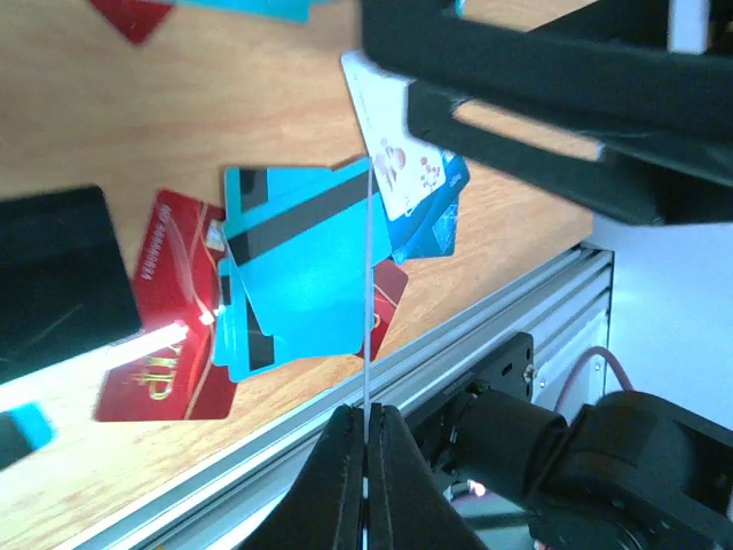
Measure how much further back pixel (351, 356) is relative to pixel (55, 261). 10.0 cm.
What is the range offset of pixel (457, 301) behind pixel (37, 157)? 17.0 cm.
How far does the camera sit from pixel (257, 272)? 18.9 cm.
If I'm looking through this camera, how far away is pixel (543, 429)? 26.5 cm.
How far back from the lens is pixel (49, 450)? 14.6 cm.
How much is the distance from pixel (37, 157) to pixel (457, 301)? 24.0 cm.
